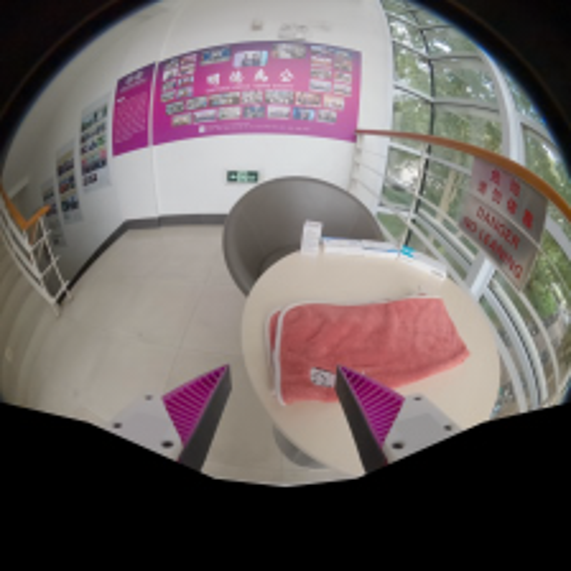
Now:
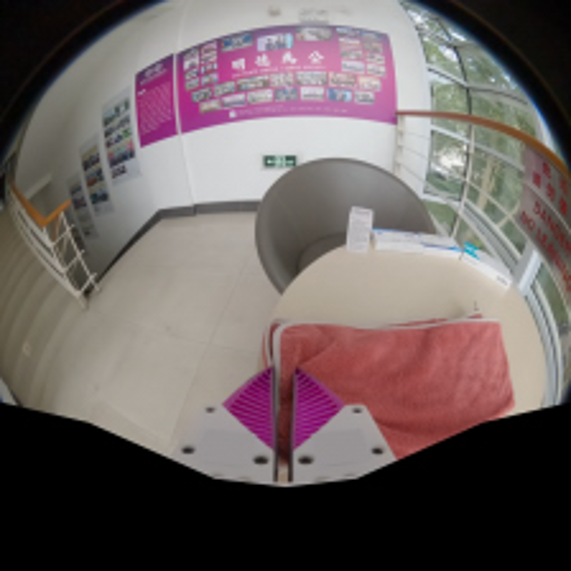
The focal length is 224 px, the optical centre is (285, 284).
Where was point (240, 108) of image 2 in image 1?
[210, 123]
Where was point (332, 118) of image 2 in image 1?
[295, 136]
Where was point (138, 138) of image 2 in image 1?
[112, 147]
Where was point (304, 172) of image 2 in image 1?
[267, 188]
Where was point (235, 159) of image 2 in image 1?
[201, 173]
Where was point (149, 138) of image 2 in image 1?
[121, 148]
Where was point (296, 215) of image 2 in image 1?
[259, 228]
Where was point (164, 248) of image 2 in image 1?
[131, 258]
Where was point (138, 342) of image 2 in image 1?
[112, 348]
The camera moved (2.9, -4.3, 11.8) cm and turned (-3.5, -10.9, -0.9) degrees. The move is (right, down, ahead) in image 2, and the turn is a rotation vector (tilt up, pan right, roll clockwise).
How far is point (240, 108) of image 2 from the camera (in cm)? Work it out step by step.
Same point in image 1: (210, 123)
Lens distortion: too large to triangulate
Estimated depth ~ 161.6 cm
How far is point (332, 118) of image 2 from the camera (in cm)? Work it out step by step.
Same point in image 1: (295, 136)
Lens distortion: too large to triangulate
Estimated depth ~ 158.7 cm
